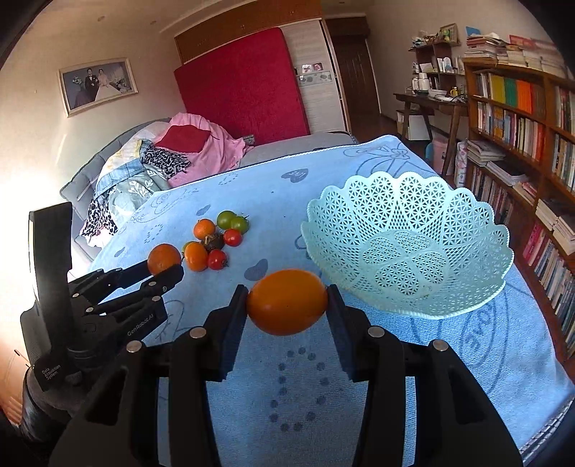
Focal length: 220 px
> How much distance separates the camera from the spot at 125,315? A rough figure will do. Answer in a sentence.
Relative to the camera, the spot at 125,315 sits at a depth of 118 mm.
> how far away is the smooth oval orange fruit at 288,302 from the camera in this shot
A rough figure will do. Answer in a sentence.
The z-distance from the camera to the smooth oval orange fruit at 288,302 is 105 mm.
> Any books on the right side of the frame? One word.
Yes
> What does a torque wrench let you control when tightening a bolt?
The torque applied to it
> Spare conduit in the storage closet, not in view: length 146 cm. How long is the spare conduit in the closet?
146 cm
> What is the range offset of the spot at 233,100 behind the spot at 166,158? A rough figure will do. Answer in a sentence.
Taking the spot at 166,158 as the reference, the spot at 233,100 is farther away by 1418 mm.
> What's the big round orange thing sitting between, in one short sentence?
It's between the two black gripper fingers.
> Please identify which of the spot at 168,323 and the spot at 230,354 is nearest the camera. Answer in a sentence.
Between the spot at 230,354 and the spot at 168,323, the nearer to the camera turns out to be the spot at 230,354.
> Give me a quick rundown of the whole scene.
A black gripper is reaching over a blue surface with a pale green scalloped bowl and a small cluster of orange, red and green fruit or vegetables. Behind it are rumpled fabrics, a red panel and a framed picture on the wall. Shelves packed with books run along the right side.
